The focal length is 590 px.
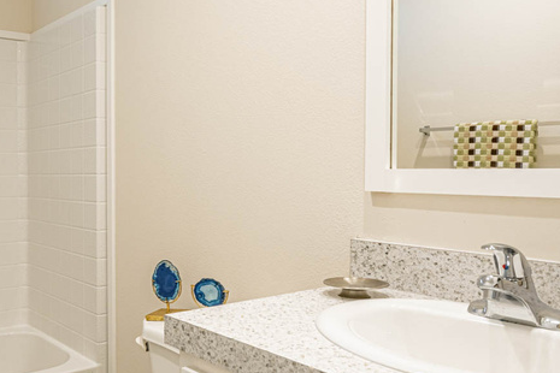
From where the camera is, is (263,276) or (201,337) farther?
(263,276)

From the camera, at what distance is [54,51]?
8.45 ft

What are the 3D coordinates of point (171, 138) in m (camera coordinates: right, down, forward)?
(-0.38, -0.16, 1.98)

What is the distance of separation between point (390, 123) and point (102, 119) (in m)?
1.32

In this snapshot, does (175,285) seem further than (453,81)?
Yes

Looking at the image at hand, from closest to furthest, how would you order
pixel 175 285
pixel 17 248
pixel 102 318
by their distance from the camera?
pixel 175 285 < pixel 102 318 < pixel 17 248

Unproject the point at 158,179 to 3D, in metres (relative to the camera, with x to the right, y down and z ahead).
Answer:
(-0.44, -0.02, 2.05)

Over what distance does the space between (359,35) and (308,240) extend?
516 mm

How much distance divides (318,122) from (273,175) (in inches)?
8.1

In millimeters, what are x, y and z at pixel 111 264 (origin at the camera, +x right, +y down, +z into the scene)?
(-683, 316, 2289)

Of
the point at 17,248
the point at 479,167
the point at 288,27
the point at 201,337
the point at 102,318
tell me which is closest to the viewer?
the point at 201,337

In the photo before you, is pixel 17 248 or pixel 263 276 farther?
pixel 17 248

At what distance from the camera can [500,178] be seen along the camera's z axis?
1222 mm

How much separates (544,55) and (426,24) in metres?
0.24

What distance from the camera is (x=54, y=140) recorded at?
2.58 m

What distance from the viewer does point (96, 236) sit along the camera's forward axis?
229 centimetres

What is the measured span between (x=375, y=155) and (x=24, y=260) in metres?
2.15

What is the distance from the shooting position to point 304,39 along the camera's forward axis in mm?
1533

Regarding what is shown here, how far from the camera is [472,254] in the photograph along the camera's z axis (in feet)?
4.06

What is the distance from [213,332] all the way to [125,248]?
1.33 m

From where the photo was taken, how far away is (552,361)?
3.41ft

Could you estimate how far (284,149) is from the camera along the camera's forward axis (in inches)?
62.6

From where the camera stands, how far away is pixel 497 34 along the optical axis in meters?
1.26
